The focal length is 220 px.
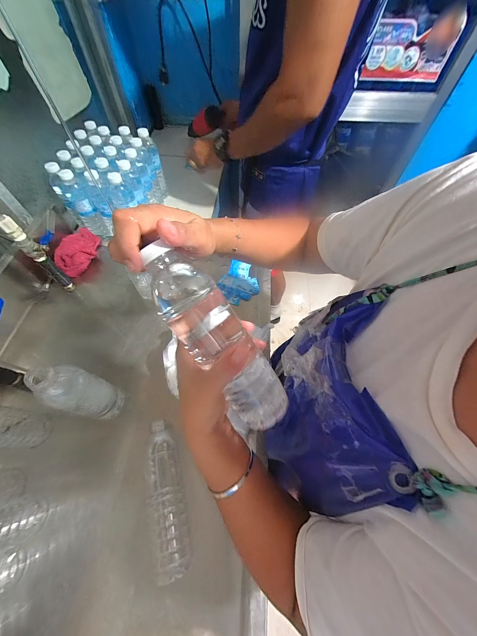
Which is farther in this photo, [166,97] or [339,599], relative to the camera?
[166,97]

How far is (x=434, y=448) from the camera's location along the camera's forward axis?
0.14m

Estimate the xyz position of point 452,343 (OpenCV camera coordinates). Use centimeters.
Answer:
(14.7, 1.7, 15.2)

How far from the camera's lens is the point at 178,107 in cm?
105.7

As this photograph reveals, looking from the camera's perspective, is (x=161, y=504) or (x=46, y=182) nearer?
(x=161, y=504)

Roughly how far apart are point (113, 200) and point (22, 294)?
0.35 metres

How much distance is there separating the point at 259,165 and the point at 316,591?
2.825 feet

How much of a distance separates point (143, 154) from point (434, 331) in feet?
2.73

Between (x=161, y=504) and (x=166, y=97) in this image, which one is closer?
(x=161, y=504)

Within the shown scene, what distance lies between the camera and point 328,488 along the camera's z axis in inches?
8.11

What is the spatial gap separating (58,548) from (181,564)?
208 mm

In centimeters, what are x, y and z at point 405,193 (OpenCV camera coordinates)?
(17.1, -12.7, 22.6)

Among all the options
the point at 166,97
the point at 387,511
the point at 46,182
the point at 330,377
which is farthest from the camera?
the point at 166,97

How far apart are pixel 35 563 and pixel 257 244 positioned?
0.59 meters

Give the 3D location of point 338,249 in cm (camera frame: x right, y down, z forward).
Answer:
(13.5, -9.3, 29.9)

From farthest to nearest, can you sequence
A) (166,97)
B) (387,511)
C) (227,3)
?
(166,97)
(227,3)
(387,511)

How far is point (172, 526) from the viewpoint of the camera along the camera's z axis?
12.69 inches

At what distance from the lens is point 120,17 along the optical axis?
0.77m

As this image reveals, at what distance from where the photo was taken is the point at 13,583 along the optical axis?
319 millimetres

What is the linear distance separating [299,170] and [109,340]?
2.380 ft

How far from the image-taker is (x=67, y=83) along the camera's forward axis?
648mm

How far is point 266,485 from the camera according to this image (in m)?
0.26

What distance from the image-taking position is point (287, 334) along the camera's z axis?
149.9 cm
